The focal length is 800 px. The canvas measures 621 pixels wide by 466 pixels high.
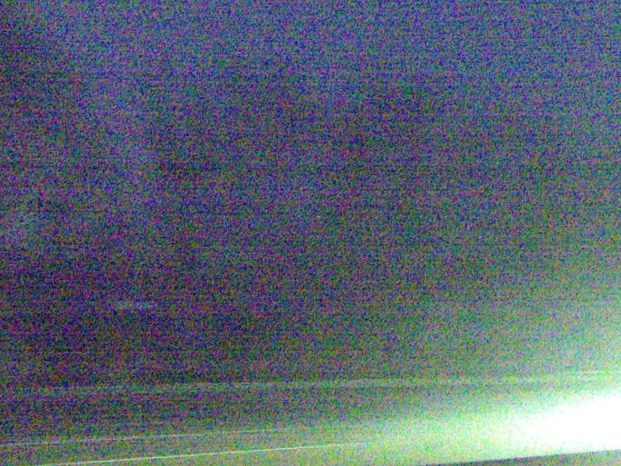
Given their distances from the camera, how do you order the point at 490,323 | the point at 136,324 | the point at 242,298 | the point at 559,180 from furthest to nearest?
the point at 559,180 > the point at 490,323 > the point at 242,298 > the point at 136,324

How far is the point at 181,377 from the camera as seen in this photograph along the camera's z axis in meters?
29.5

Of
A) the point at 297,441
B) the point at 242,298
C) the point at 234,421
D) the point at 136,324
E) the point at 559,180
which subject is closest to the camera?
the point at 297,441

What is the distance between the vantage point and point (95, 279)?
1457 inches

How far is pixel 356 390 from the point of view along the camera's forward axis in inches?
1275

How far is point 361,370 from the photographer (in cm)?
3602

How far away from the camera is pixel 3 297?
112 feet

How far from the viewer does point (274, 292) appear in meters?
40.1

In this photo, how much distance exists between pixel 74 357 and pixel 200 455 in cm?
1932

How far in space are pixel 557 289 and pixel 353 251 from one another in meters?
16.5

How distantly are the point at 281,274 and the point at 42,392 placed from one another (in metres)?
16.4

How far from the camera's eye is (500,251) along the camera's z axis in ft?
166

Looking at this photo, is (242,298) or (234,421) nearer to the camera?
(234,421)

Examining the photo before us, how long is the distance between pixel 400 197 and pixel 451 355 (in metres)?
8.27

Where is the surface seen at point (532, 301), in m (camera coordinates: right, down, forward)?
(12.42, 3.61, 43.34)

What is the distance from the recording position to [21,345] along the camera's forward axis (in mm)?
31338

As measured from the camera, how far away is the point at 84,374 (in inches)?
1218

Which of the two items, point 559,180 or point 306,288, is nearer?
point 306,288

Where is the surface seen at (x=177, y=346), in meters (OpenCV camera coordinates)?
(-5.47, 4.56, 33.59)

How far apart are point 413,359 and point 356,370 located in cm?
346

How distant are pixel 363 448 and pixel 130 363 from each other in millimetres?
20481

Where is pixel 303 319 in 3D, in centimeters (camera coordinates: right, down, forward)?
(-26, 403, 3876)

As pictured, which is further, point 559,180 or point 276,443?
point 559,180
